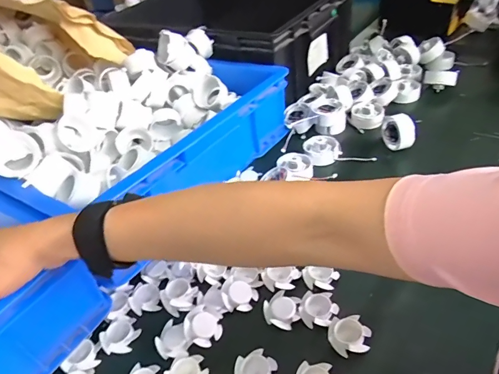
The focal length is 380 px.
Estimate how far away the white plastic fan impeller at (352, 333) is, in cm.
37.9
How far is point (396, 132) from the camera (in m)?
0.584
